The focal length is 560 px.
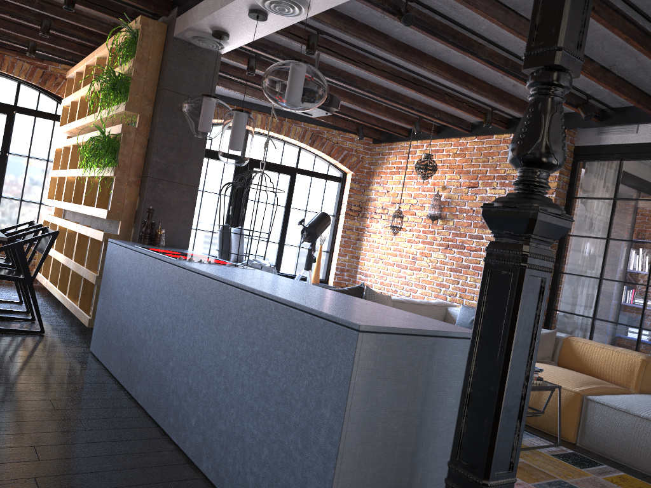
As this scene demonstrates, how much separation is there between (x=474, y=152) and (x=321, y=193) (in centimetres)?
3927

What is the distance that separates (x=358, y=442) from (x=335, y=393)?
17cm

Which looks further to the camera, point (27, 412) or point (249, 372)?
point (27, 412)

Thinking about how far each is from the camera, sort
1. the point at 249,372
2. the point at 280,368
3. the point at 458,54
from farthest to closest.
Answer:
the point at 458,54
the point at 249,372
the point at 280,368

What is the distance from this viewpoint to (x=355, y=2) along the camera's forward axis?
3.84m

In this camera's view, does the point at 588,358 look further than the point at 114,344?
Yes

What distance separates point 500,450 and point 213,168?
44225 mm

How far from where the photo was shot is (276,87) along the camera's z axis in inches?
114

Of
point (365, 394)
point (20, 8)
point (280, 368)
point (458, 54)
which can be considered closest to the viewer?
point (365, 394)

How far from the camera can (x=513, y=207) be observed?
63.9 inches

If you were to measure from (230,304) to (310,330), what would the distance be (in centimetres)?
62

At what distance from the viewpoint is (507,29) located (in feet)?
11.7

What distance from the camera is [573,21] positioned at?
1.65m

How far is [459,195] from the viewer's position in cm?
649

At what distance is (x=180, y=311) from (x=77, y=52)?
4.29m

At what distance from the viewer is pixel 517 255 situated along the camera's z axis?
162cm

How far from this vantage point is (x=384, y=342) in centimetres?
177

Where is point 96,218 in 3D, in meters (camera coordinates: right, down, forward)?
(-2.15, -0.27, 5.32)

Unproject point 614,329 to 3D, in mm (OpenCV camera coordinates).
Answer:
(2597, 736, 5068)

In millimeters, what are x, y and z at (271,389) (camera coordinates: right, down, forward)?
(-196, 519, 2056)

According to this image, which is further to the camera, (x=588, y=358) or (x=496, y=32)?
(x=588, y=358)

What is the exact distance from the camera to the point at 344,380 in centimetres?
173

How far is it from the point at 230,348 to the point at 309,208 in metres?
43.3
